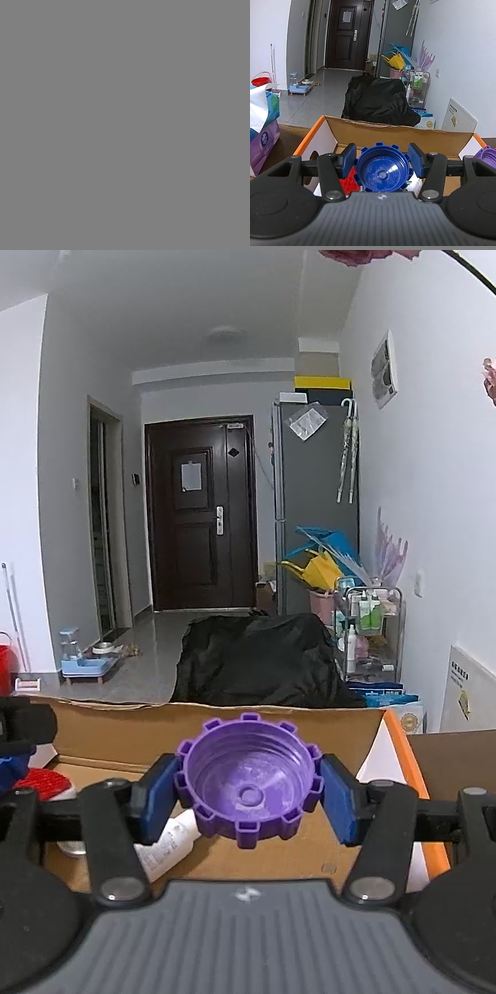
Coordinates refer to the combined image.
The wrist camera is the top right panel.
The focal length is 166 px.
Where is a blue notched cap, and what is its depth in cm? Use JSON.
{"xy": [383, 173], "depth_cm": 13.9}
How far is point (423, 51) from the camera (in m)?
2.123
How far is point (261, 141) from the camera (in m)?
0.239
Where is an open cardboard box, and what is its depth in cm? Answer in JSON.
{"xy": [399, 133], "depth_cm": 32.6}
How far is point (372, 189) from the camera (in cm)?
12.2
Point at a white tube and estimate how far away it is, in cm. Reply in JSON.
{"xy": [416, 184], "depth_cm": 23.4}
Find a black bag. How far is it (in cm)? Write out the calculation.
Position in the image: (377, 100)
Endpoints: (345, 94), (409, 105)
Size in pixels = √((409 - 345)² + (105 - 94)²) = 65 px
Physical size ≈ 51.5 cm
Distance from the camera = focal length · physical size / size in pixels = 166 · 51.5 / 65 = 131.5 cm
